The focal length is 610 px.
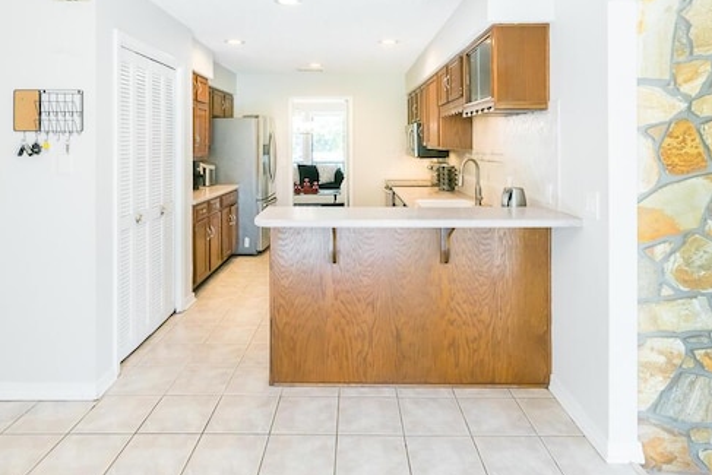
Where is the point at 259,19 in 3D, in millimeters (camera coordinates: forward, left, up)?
(4664, 733, 1656)

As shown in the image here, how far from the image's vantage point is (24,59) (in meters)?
3.16

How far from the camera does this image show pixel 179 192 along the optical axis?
4.85m

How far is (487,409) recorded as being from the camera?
3122mm

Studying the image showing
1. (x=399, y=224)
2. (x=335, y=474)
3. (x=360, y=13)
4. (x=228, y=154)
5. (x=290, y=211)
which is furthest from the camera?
(x=228, y=154)

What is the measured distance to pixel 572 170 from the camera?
120 inches

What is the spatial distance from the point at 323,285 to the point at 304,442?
0.92 m

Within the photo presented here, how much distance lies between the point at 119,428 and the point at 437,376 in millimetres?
1661

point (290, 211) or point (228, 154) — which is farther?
point (228, 154)

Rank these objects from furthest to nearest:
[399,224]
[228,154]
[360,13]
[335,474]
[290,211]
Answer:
[228,154] > [360,13] > [290,211] > [399,224] > [335,474]

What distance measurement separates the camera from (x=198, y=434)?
2.84 meters

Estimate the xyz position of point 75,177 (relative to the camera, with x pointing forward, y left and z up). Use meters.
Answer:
(3.23, 1.47, 0.31)

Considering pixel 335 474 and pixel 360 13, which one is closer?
pixel 335 474

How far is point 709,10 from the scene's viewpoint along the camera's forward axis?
8.64ft

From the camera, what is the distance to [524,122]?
12.8ft

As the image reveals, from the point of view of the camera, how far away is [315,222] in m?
3.10

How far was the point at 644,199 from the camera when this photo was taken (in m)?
2.60

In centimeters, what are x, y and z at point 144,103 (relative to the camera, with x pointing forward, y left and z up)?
(404, 139, 88)

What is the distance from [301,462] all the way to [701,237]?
77.2 inches

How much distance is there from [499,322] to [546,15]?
1682 mm

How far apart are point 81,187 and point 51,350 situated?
878 millimetres

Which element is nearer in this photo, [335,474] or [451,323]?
[335,474]

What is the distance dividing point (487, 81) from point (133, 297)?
2612mm
